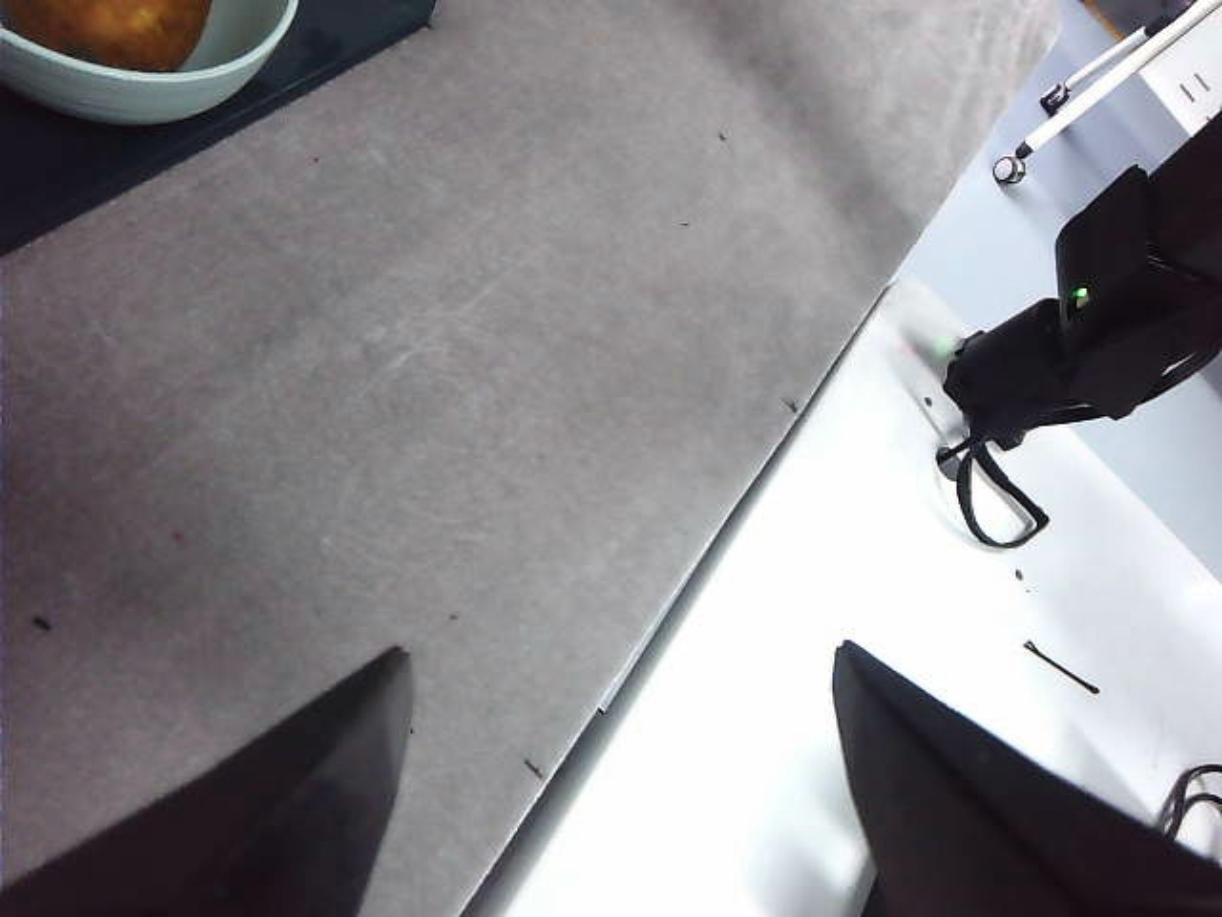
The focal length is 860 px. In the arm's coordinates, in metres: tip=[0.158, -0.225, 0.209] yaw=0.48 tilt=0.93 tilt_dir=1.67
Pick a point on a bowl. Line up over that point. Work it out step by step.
Bowl: at (243, 29)
Where the gripper would land: (364, 806)
Error right in the picture ≈ -0.087 m
Error up in the picture ≈ 0.251 m
Picture right, in the arm's axes = (cos(yaw), sin(yaw)) = (cos(0.48), sin(0.48)) = (0.887, 0.462)
Picture up, in the arm's axes = (-sin(yaw), cos(yaw)) = (-0.462, 0.887)
Move = error right · picture right + error up · picture up = -0.087 · (0.887, 0.462) + 0.251 · (-0.462, 0.887) = (-0.193, 0.182) m
New position = tip + move = (0.158, -0.225) + (-0.193, 0.182) = (-0.035, -0.043) m
Distance to move = √((-0.193)² + 0.182²) = 0.265 m
Lined up before the move (within 0.02 m)? 0.265 ≥ 0.02, so no
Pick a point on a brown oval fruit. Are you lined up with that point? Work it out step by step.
Brown oval fruit: at (117, 33)
Where the gripper would land: (364, 806)
Error right in the picture ≈ -0.123 m
Error up in the picture ≈ 0.232 m
Picture right, in the arm's axes = (cos(yaw), sin(yaw)) = (cos(0.48), sin(0.48)) = (0.887, 0.462)
Picture up, in the arm's axes = (-sin(yaw), cos(yaw)) = (-0.462, 0.887)
Move = error right · picture right + error up · picture up = -0.123 · (0.887, 0.462) + 0.232 · (-0.462, 0.887) = (-0.216, 0.149) m
New position = tip + move = (0.158, -0.225) + (-0.216, 0.149) = (-0.058, -0.076) m
Distance to move = √((-0.216)² + 0.149²) = 0.262 m
Lined up (within 0.02 m)? 0.262 ≥ 0.02, so no
